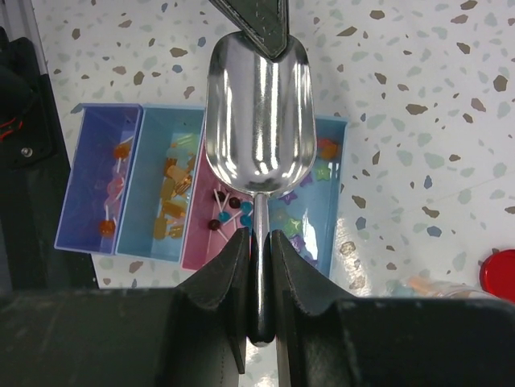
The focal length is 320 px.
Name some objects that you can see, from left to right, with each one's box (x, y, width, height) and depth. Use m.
purple plastic bin: [55, 104, 87, 150], 0.386 m
orange gummy candy: [99, 220, 17, 18], 0.397 m
lollipop: [113, 136, 21, 37], 0.411 m
light blue plastic bin: [117, 106, 87, 156], 0.383 m
orange gummy candy: [162, 200, 25, 18], 0.392 m
lollipop: [208, 219, 21, 23], 0.377 m
lollipop: [218, 211, 13, 12], 0.377 m
lollipop: [229, 197, 12, 12], 0.377 m
purple star candy: [279, 191, 19, 15], 0.378 m
green star candy: [315, 165, 16, 16], 0.380 m

